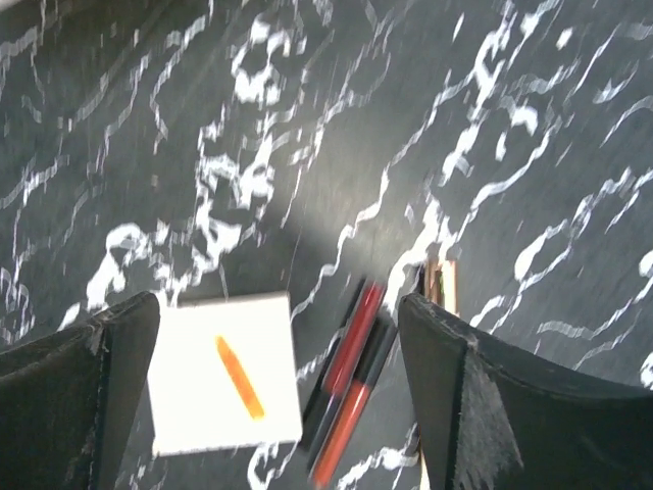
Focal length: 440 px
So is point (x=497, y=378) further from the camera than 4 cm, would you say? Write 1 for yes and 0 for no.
1
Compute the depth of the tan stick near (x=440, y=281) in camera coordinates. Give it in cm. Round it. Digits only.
24
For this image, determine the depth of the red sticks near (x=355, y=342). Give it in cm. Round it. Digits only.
24
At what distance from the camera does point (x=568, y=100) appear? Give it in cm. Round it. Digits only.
25
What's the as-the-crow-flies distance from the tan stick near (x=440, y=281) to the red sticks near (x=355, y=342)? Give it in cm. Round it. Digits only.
6
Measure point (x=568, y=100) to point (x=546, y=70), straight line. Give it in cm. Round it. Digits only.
2
